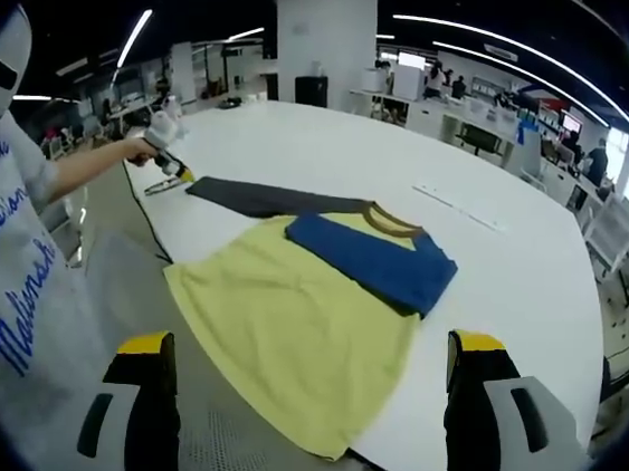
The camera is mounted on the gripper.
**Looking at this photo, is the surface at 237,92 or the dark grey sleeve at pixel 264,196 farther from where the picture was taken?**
surface at 237,92

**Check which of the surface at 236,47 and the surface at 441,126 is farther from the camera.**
surface at 236,47

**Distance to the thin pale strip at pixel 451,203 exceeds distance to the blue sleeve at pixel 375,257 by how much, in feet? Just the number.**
0.5

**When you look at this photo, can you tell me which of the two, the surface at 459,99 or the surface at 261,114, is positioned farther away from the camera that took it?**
surface at 459,99

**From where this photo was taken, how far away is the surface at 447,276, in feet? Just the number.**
1.2

